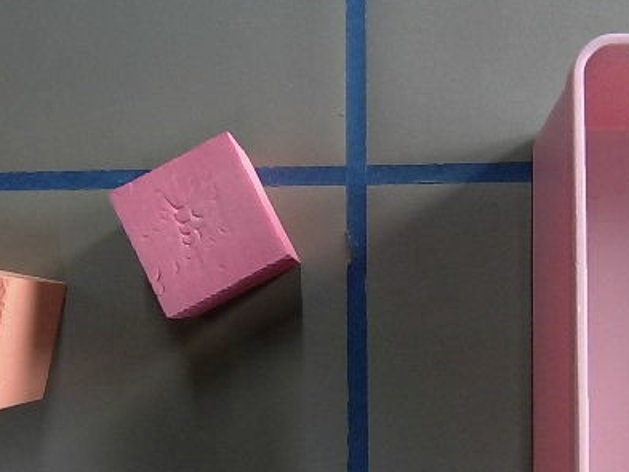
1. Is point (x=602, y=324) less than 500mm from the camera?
yes
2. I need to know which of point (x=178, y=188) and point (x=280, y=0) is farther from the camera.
point (x=280, y=0)
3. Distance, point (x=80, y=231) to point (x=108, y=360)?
68mm
